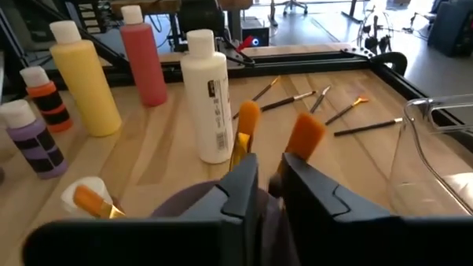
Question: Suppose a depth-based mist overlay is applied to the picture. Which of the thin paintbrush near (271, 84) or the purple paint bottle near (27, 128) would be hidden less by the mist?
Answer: The purple paint bottle.

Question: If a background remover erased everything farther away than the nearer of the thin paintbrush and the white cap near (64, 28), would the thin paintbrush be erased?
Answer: Yes.

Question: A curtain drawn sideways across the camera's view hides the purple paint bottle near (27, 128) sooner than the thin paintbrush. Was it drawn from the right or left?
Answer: Left.

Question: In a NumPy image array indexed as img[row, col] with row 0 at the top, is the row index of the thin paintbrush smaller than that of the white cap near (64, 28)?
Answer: No.

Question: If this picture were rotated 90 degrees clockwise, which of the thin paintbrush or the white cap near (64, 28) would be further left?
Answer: The thin paintbrush.

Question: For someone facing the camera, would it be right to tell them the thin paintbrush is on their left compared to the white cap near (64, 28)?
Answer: Yes.

